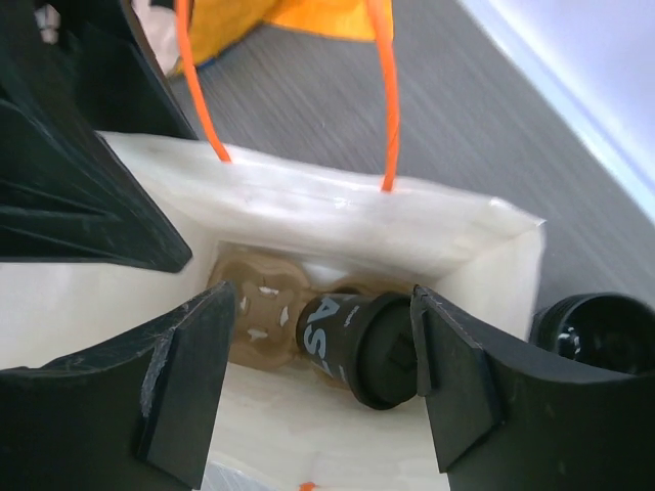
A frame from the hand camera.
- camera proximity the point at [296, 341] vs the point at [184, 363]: The point at [184, 363]
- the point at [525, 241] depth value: 6.7 inches
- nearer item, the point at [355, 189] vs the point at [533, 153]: The point at [355, 189]
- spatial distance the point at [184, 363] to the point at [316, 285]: 13.1 inches
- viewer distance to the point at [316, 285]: 16.9 inches
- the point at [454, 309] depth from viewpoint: 4.6 inches
